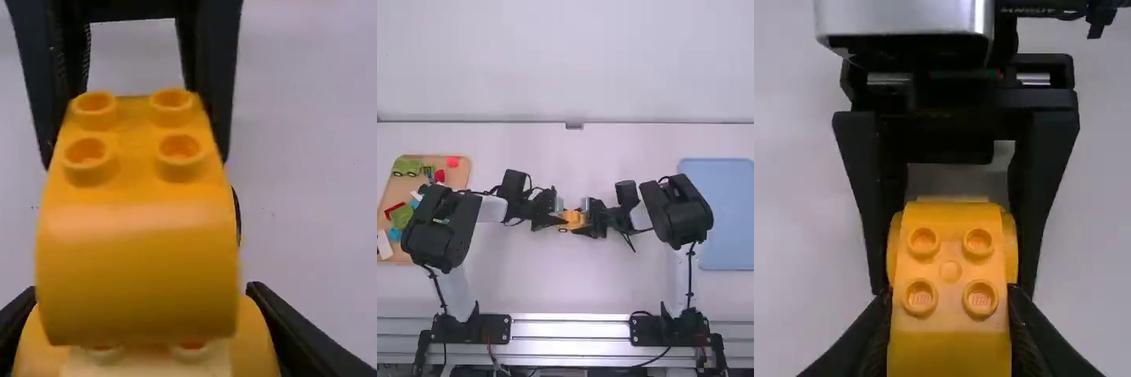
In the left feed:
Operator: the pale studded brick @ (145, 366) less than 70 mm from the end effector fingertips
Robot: Yep
